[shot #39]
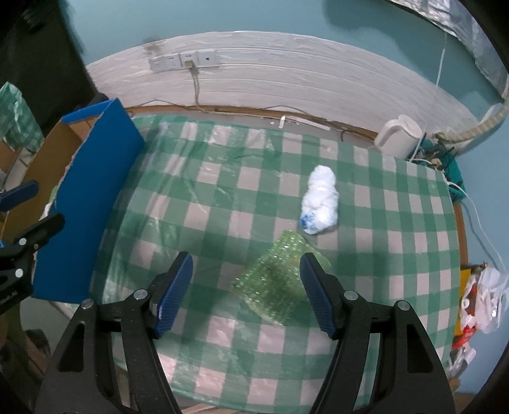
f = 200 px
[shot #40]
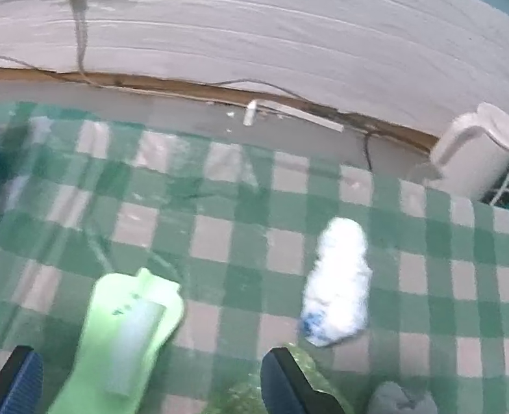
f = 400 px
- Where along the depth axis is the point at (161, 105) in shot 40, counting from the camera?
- 91 centimetres
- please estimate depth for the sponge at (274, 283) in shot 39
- 21 centimetres
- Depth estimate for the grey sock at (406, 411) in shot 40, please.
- 23 centimetres
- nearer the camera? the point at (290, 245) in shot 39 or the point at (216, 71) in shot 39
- The point at (290, 245) in shot 39
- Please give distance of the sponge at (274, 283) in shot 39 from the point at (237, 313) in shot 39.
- 6 centimetres
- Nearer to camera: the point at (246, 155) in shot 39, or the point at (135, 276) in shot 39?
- The point at (135, 276) in shot 39
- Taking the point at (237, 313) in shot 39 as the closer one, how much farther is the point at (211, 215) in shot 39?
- 5 centimetres
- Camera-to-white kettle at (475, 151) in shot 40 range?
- 71 centimetres
